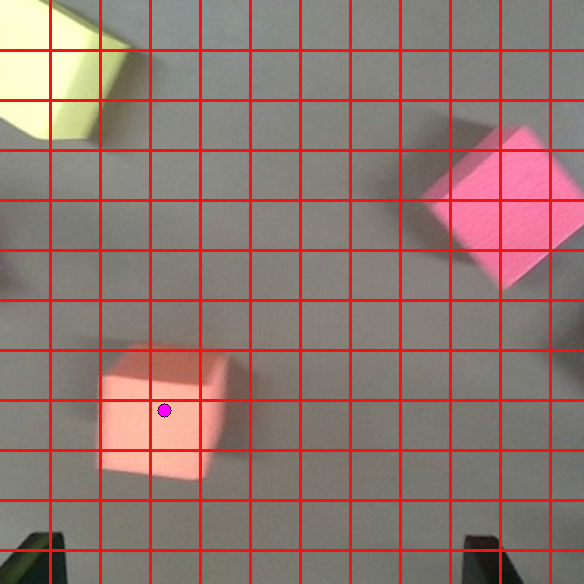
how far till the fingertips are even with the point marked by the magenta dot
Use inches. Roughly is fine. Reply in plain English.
The point marked by the magenta dot: 9in.
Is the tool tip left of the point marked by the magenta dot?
No.
